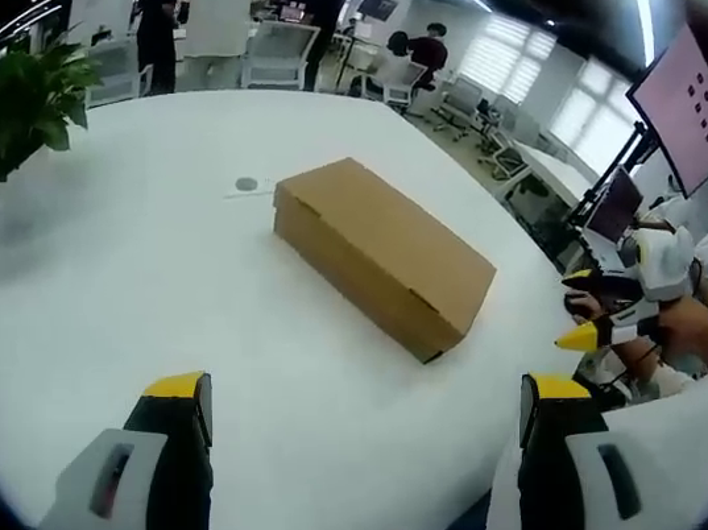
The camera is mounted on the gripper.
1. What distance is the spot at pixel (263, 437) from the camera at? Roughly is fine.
23 cm.
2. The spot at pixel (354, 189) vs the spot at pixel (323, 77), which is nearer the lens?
The spot at pixel (354, 189).
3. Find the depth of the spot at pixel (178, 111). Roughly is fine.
57 cm.
